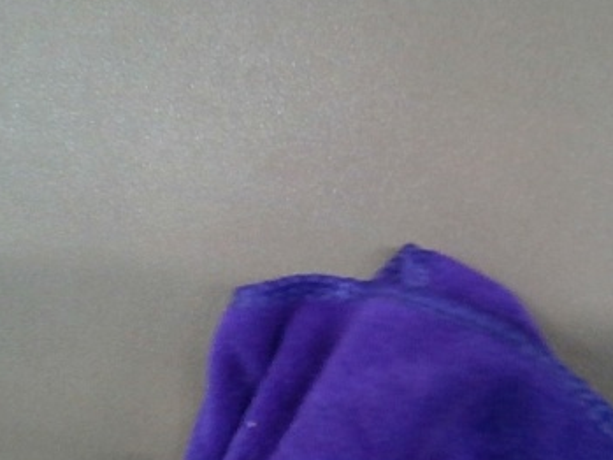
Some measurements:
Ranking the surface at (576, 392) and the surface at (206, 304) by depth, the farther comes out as the surface at (206, 304).
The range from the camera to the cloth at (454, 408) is 0.139 m.
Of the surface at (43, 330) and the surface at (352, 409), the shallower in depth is the surface at (352, 409).
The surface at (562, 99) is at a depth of 0.165 m.
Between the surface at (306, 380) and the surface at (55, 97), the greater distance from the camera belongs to the surface at (55, 97).
